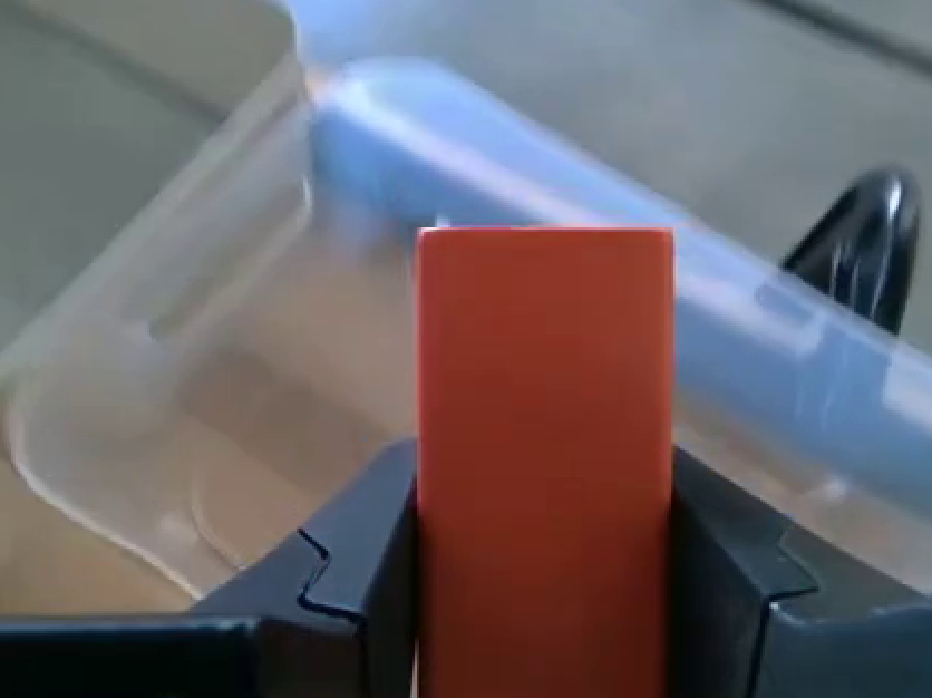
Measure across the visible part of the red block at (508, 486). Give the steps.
True span ≈ 2.9 cm
Opposite edges: (415, 486), (672, 486)
Span in pixels = 672 - 415 = 257 px
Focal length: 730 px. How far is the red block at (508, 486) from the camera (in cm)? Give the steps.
Depth = focal length * true span / span in pixels = 730 * 2.9 / 257 = 8.2 cm
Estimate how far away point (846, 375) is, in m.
0.182
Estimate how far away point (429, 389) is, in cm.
8.3
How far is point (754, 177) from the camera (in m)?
1.164
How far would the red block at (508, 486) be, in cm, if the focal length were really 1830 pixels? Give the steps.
Depth = focal length * true span / span in pixels = 1830 * 2.9 / 257 = 20.6 cm
